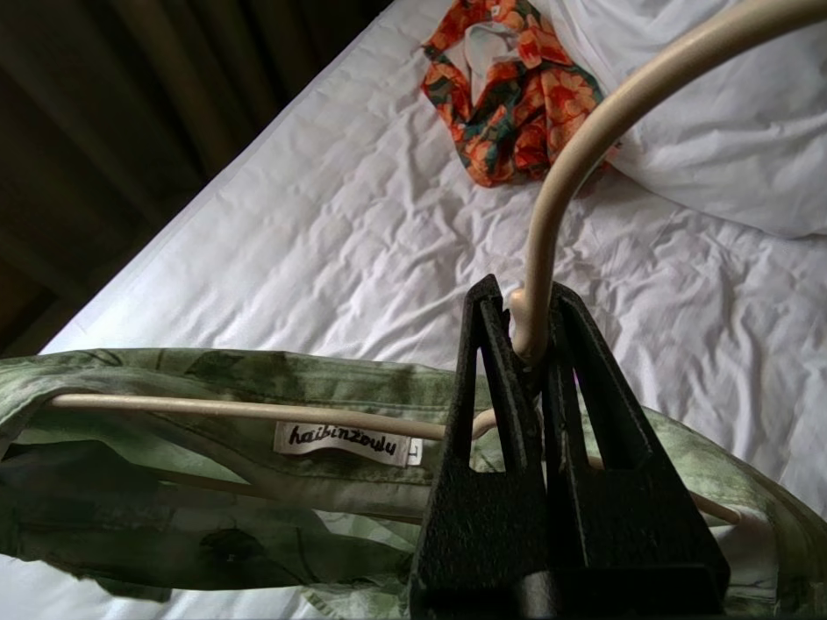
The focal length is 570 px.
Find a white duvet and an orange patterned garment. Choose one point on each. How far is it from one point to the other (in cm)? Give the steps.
White duvet: pixel (816, 345), depth ≈ 76.3 cm
Orange patterned garment: pixel (512, 95), depth ≈ 85.3 cm
Difference in the image plane ≈ 55.5 cm
Depth difference = 85.3 - 76.3 = 9.0 cm
Straight-line distance = √(difference in the image plane² + depth difference²) = √(55.5² + 9.0²) = 56.2 cm
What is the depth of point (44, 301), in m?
1.468
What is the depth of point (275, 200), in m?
0.911
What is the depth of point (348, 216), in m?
0.893
